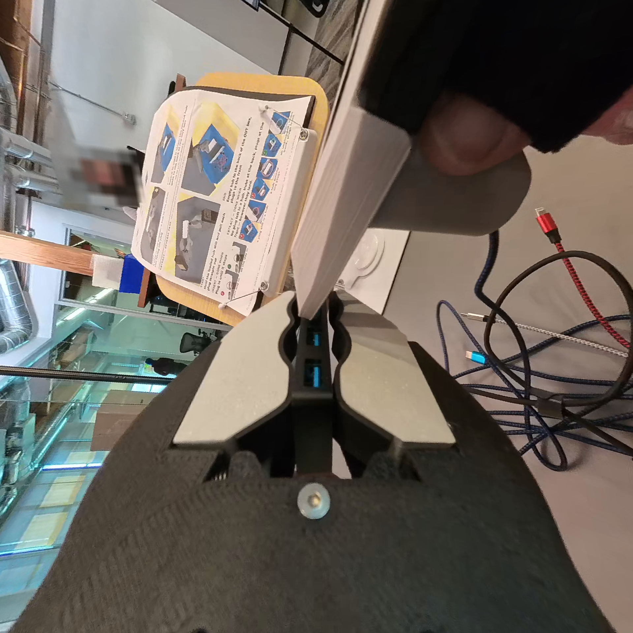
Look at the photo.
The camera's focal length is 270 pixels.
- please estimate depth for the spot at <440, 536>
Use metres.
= 0.045
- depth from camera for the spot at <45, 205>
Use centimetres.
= 299.9
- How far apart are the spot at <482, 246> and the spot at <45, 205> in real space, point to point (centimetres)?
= 438.9
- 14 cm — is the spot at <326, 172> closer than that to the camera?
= yes
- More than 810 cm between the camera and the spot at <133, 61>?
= no
